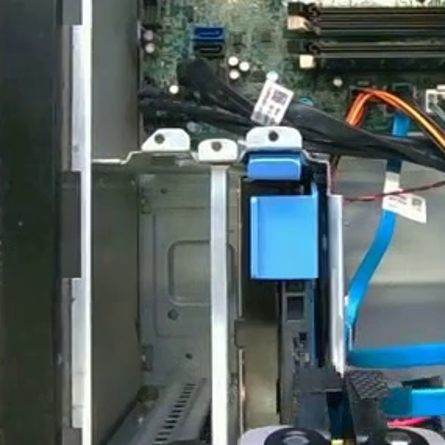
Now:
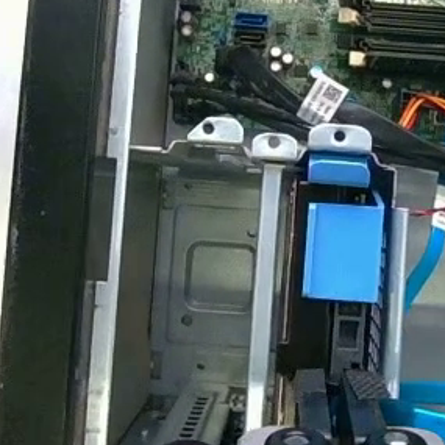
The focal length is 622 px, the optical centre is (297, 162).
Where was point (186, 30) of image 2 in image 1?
[149, 47]
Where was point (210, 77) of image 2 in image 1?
[174, 89]
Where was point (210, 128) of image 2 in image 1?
[161, 139]
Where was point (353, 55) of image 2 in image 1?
[303, 58]
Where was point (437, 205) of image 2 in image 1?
[387, 190]
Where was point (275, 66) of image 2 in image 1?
[234, 74]
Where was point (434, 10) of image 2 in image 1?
[377, 10]
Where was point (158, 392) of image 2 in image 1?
[152, 383]
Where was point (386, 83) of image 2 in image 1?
[337, 82]
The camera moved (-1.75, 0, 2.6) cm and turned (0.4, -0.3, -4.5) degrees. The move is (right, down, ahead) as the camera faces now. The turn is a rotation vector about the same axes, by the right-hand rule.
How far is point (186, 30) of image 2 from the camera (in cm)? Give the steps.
Same point in image 1: (149, 47)
Lens distortion: small
Without the rotation = (149, 47) rotated by (-0.4, 0.3, 4.5) degrees = (162, 41)
Shift in x = 162 − 186 = -24 px
Pixels from centre = 162 − 297 = -135 px
Depth = (focal length × move right − pixels from centre × move ahead) / shift = (622 × (-1.75) − (-135) × 2.6) / (-24) = (-1088.5 − (-351)) / (-24) = -737.5 / (-24) = 30.7 cm
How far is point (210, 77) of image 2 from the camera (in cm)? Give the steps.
Same point in image 1: (174, 89)
Lens distortion: small
Without the rotation = (174, 89) rotated by (-0.4, 0.3, 4.5) degrees = (183, 84)
Shift in x = 183 − 210 = -27 px
Pixels from centre = 183 − 297 = -114 px
Depth = (focal length × move right − pixels from centre × move ahead) / shift = (622 × (-1.75) − (-114) × 2.6) / (-27) = (-1088.5 − (-296.4)) / (-27) = -792.1 / (-27) = 29.3 cm
